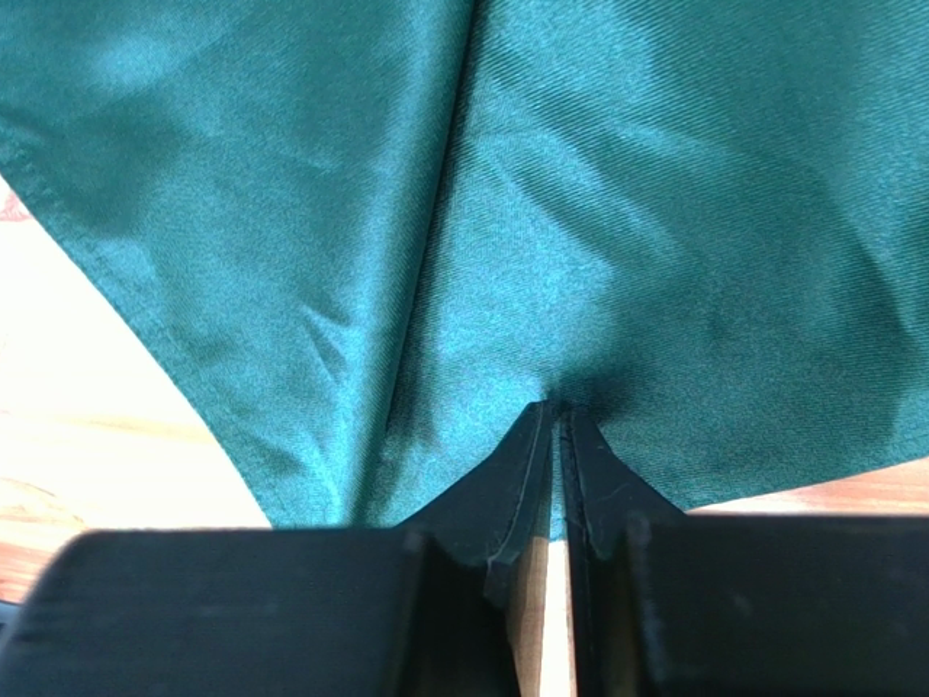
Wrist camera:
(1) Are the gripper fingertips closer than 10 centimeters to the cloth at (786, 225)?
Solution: Yes
